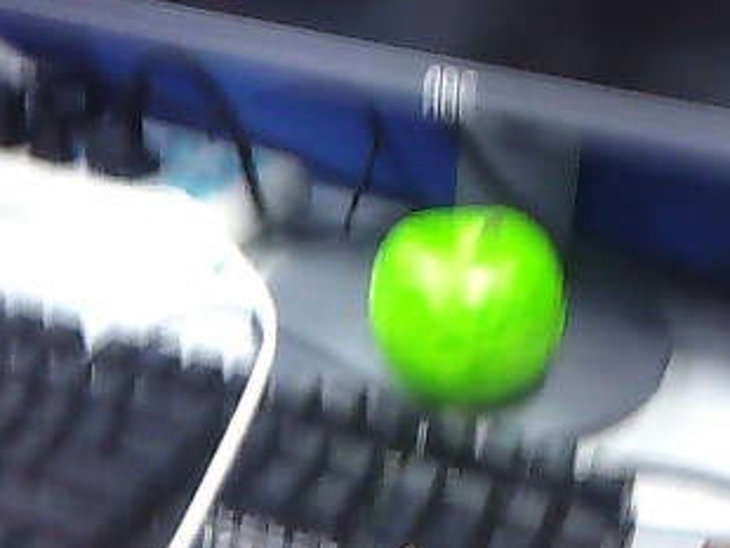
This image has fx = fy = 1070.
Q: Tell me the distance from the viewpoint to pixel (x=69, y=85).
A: 61.2 cm.
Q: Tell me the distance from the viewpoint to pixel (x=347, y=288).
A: 53.3 cm.
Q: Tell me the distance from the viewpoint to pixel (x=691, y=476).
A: 42.3 cm.
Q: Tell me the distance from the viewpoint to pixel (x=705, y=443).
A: 44.5 cm.
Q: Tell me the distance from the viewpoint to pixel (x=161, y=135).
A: 64.7 cm.
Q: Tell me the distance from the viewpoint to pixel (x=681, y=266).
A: 56.3 cm.
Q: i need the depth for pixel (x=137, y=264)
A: 57.4 cm.
